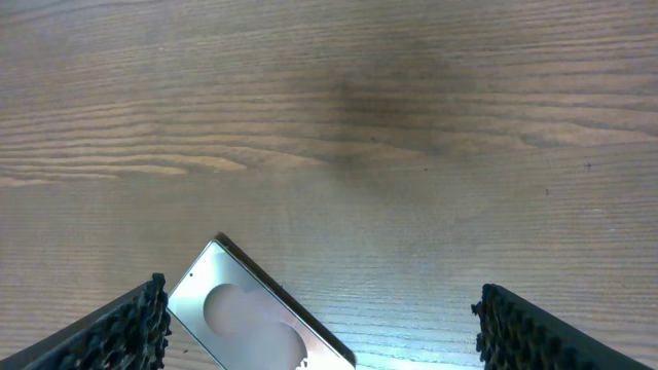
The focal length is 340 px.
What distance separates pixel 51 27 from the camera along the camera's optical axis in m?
0.38

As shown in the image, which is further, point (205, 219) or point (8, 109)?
point (8, 109)

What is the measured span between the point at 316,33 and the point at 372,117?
0.338 ft

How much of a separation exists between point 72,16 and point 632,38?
1.828 ft

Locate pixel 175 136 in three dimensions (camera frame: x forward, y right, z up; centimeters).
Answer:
(33.0, -15.5, 4.9)

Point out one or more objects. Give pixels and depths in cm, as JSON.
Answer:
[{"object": "phone", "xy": [252, 319], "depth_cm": 28.1}]

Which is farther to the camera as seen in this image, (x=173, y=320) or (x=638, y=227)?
(x=173, y=320)

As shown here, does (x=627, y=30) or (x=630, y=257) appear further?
(x=627, y=30)

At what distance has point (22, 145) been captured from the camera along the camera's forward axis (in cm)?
35.9

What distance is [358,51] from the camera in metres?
0.31

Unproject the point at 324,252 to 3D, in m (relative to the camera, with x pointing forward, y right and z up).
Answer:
(0.288, -0.007, -0.057)

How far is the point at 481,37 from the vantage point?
0.966 ft

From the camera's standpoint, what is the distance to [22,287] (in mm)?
332

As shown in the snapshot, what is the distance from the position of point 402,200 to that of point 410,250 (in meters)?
0.04

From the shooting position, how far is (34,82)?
0.37 metres

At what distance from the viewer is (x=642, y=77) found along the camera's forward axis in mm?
268

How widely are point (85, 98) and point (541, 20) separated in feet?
1.49

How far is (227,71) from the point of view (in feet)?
1.09
